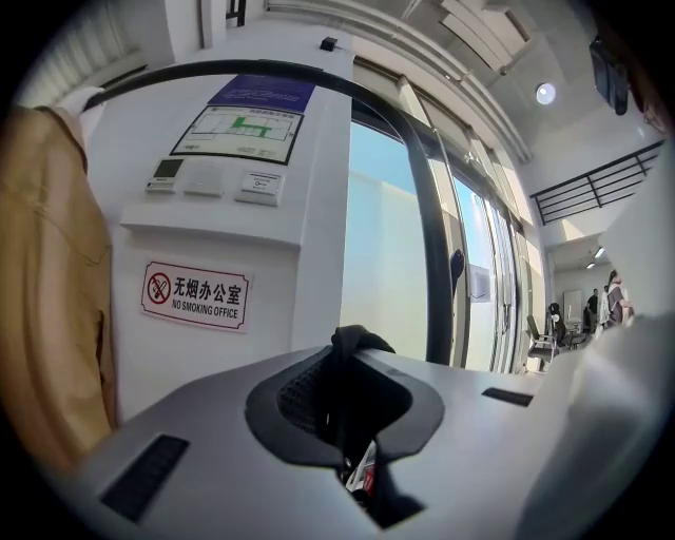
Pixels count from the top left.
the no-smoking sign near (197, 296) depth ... 262 mm.
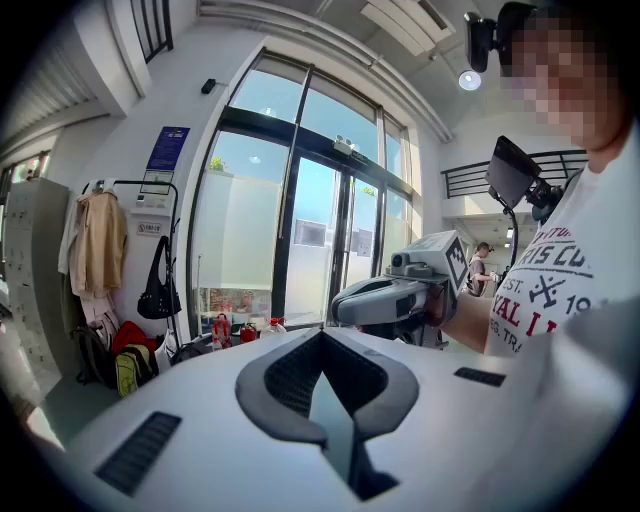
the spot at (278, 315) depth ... 1774 mm.
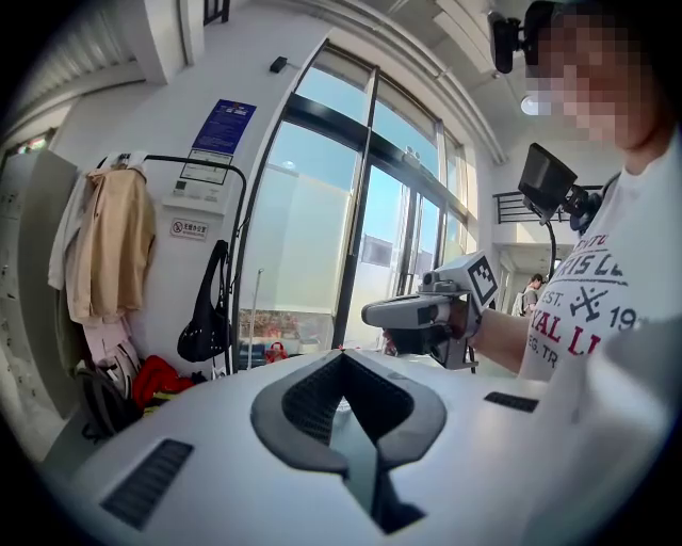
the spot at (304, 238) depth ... 1471 mm.
